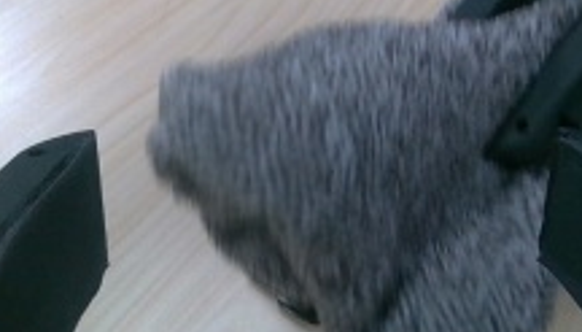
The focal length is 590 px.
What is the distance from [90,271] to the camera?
8.9 cm

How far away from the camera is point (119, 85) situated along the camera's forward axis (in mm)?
294

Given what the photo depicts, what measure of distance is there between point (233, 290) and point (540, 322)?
124mm

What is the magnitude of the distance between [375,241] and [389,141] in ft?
0.064

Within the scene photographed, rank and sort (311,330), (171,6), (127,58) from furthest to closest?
(171,6) > (127,58) > (311,330)

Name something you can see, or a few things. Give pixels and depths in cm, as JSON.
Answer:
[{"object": "cloth", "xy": [343, 155], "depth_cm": 10.8}]

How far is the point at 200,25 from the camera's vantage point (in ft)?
1.078

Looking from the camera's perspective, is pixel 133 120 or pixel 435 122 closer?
pixel 435 122

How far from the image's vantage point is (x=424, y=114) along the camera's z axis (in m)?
0.116

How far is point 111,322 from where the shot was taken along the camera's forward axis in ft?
0.705

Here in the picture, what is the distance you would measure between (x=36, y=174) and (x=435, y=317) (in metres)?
0.083

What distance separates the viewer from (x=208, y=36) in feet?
1.060

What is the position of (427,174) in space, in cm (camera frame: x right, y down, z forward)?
(2.7, 0.1, 12.0)

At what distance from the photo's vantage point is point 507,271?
129 millimetres

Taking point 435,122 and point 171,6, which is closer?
point 435,122

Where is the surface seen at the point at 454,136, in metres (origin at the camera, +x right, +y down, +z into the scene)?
(0.034, -0.006, 0.125)

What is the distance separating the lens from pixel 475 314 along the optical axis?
0.405 ft
